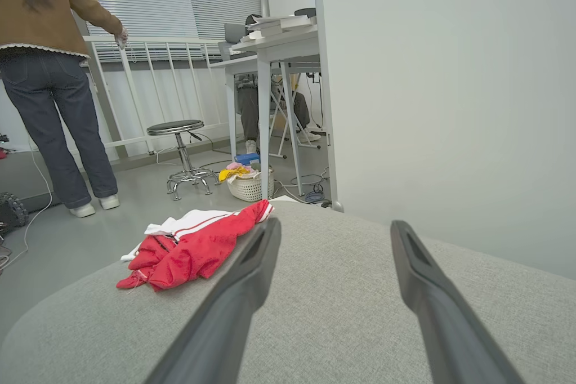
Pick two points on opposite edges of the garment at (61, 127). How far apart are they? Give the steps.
Real span ≈ 83.9 cm
Edges: (34, 48), (88, 202)
Span in pixels = √((88 − 34)² + (202 − 48)²) = 163 px
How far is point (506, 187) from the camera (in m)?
0.527
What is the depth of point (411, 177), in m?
0.663
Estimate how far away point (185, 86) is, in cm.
283.6
